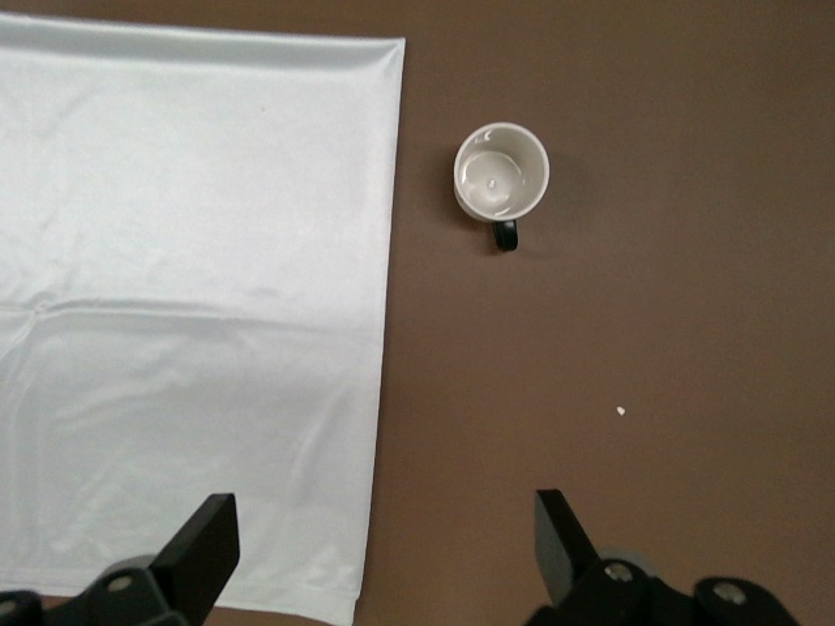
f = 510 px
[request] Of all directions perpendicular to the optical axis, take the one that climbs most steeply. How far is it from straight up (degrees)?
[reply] 84 deg.
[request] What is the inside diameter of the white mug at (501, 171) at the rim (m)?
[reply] 0.087 m.
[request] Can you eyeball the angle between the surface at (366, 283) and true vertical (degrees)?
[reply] 89 deg.
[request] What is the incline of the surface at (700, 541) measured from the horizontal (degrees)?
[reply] 0 deg.
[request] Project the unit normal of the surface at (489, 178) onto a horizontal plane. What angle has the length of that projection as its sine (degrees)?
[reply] 2 deg.
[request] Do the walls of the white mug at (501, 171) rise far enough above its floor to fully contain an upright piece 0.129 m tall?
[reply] No.
